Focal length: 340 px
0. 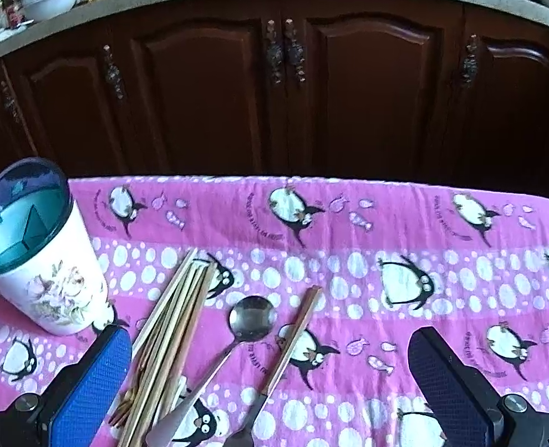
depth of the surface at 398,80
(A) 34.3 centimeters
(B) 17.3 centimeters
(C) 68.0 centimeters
(C)
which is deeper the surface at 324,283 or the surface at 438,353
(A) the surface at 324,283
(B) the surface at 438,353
(A)
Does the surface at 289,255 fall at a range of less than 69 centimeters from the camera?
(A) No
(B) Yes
(B)
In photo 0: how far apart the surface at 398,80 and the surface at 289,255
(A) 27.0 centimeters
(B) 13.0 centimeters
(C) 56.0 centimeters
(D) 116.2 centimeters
(C)
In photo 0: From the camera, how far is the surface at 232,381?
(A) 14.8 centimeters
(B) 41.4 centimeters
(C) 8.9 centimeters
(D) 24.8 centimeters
(D)
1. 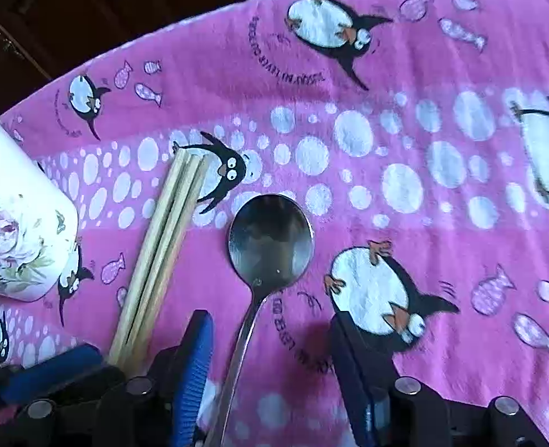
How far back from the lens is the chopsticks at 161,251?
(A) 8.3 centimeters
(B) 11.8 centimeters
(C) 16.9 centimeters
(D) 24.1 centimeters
(C)
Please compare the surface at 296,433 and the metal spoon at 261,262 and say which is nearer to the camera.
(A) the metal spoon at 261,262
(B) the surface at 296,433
(B)
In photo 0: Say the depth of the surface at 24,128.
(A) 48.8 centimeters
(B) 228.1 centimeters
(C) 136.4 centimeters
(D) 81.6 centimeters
(D)
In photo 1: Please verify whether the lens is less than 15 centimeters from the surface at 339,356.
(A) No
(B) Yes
(B)
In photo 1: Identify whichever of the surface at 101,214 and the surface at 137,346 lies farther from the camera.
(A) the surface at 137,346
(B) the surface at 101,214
(B)
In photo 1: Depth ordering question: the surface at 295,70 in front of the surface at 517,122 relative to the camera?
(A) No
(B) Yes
(A)
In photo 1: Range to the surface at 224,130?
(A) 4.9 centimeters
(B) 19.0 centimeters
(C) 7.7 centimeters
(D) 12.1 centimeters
(B)
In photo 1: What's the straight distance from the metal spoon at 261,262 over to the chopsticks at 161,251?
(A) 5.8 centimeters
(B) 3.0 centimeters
(A)
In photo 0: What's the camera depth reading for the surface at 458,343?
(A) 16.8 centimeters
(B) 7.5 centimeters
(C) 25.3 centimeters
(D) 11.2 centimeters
(C)
